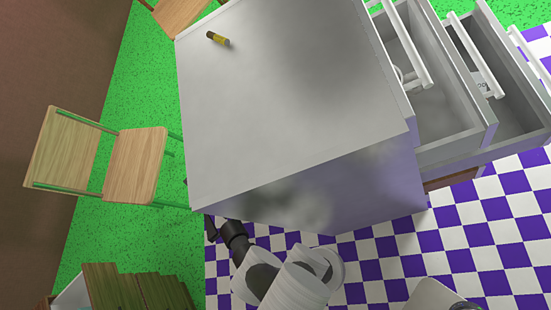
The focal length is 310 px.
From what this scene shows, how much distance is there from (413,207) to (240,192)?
0.512 metres

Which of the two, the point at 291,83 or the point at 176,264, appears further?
the point at 176,264

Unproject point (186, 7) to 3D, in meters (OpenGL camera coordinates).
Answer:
(-0.557, 0.917, -1.906)

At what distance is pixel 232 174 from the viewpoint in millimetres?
369

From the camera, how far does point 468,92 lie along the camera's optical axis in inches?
15.82

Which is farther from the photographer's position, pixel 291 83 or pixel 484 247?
pixel 484 247

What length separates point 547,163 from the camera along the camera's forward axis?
70.9 centimetres

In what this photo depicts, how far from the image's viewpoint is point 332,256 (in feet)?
2.738

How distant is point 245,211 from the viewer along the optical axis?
0.435 metres

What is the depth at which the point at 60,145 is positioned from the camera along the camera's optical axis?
1575 mm

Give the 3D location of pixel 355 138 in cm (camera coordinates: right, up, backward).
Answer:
(8.1, 1.7, -31.1)

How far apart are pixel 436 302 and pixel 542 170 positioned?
39.2cm

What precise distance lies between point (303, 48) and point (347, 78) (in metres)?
0.074

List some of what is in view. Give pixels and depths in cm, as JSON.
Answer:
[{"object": "battery", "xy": [218, 38], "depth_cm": 43.4}]

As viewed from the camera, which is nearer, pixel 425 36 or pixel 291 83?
pixel 291 83

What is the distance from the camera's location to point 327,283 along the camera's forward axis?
0.820 m

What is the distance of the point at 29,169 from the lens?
1.456 m

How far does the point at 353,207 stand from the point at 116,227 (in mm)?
2252
